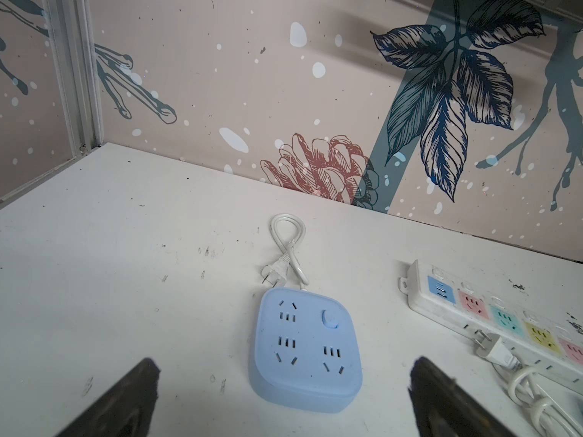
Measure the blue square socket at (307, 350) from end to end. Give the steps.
True size: about 9.8 cm
Edge pixels: (253, 340), (360, 361)
Size in the image = sqrt((360 - 253)^2 + (361 - 340)^2) = 109 px
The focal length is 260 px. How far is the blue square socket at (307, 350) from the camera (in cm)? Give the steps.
Distance = focal length * true size / size in the image = 260 * 9.8 / 109 = 23.4 cm
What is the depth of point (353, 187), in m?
0.569
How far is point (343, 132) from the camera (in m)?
0.512
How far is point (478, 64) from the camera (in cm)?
45.3
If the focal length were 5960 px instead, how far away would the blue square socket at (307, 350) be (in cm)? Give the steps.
Distance = focal length * true size / size in the image = 5960 * 9.8 / 109 = 535.9 cm
